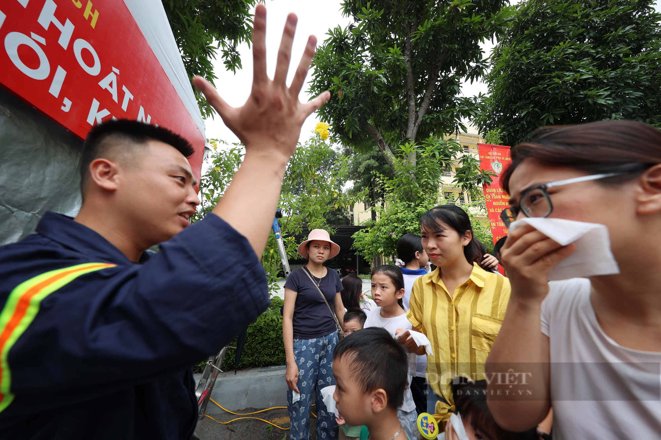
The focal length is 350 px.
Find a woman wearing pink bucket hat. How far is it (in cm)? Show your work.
Pixel: (312, 334)
Edges: (306, 437), (316, 229)
Size in pixels = √((316 − 306)² + (437 − 229)²) = 208 px
Real size ≈ 153.8 cm
Distance = focal length × real size / size in pixels = 350 × 153.8 / 208 = 258.8 cm
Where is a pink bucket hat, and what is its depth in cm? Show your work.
Pixel: (320, 238)
Edges: (298, 245), (335, 243)
Size in pixels = √((335 − 298)² + (245 − 243)²) = 37 px
Real size ≈ 30.6 cm
Distance = focal length × real size / size in pixels = 350 × 30.6 / 37 = 289.5 cm
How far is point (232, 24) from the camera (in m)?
3.269
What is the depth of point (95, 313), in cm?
82.6
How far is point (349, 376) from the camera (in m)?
1.667
